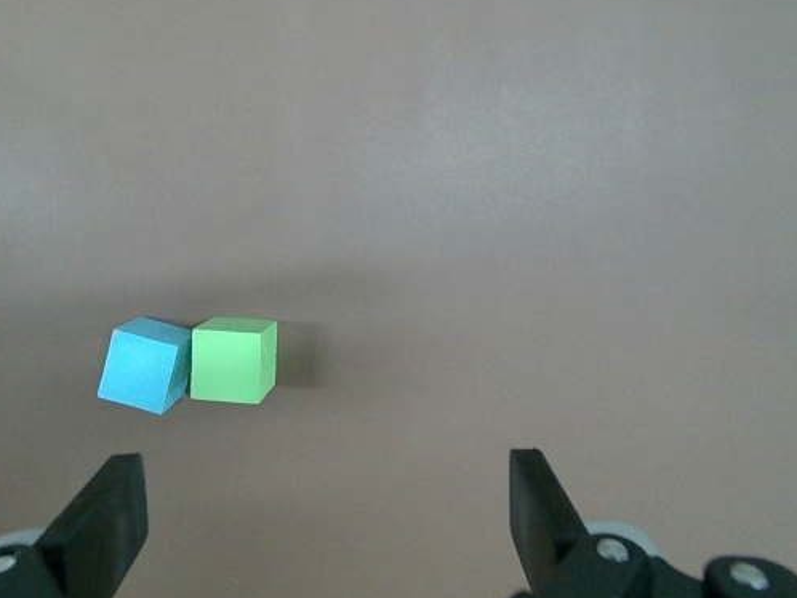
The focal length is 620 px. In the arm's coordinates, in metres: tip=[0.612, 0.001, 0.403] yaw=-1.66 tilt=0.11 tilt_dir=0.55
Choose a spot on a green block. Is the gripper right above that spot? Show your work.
Green block: at (232, 347)
Spot straight below the gripper: (383, 285)
Error right in the image: about -0.125 m
Error up in the image: about -0.044 m
Image right, in the arm's axes = (cos(yaw), sin(yaw)) = (cos(-1.66), sin(-1.66)) = (-0.089, -0.996)
Image up, in the arm's axes = (-sin(yaw), cos(yaw)) = (0.996, -0.089)
Move = error right * image right + error up * image up = -0.125 * (-0.089, -0.996) + (-0.044) * (0.996, -0.089) = (-0.033, 0.128) m
Target = tip + move = (0.612, 0.001) + (-0.033, 0.128) = (0.579, 0.129) m
Distance to move = sqrt((-0.033)^2 + 0.128^2) = 0.132 m
Lined up (within 0.02 m)? 0.132 >= 0.02, so no
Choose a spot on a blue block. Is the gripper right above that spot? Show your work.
Blue block: at (148, 366)
Spot straight below the gripper: (383, 285)
Error right in the image: about -0.198 m
Error up in the image: about -0.061 m
Image right, in the arm's axes = (cos(yaw), sin(yaw)) = (cos(-1.66), sin(-1.66)) = (-0.089, -0.996)
Image up, in the arm's axes = (-sin(yaw), cos(yaw)) = (0.996, -0.089)
Move = error right * image right + error up * image up = -0.198 * (-0.089, -0.996) + (-0.061) * (0.996, -0.089) = (-0.043, 0.203) m
Target = tip + move = (0.612, 0.001) + (-0.043, 0.203) = (0.569, 0.204) m
Distance to move = sqrt((-0.043)^2 + 0.203^2) = 0.208 m
Lined up (within 0.02 m)? 0.208 >= 0.02, so no
